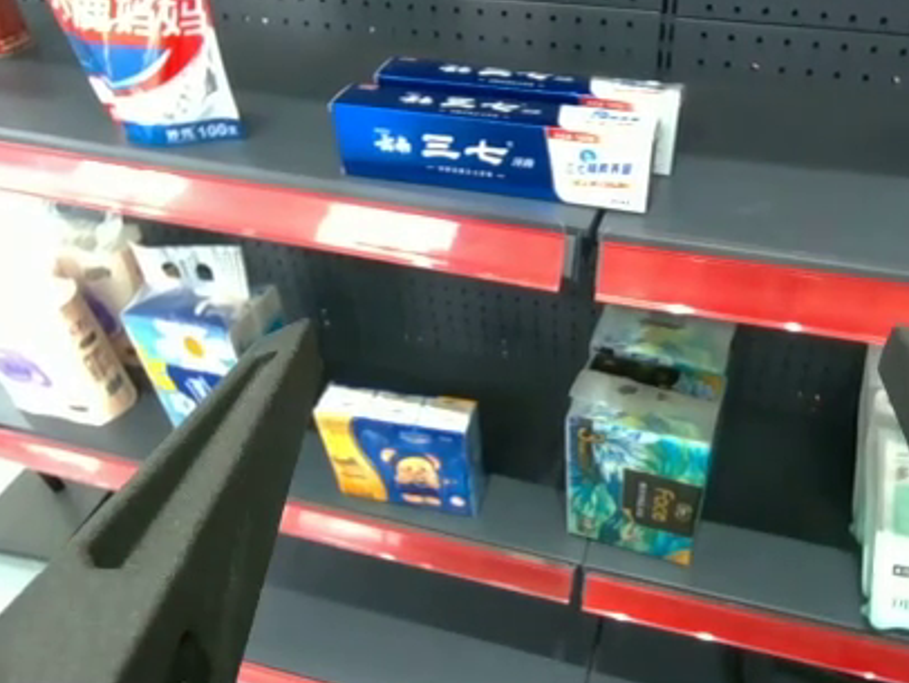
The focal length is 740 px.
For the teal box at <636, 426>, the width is 0.13 metres.
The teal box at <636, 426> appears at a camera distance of 0.65 metres.
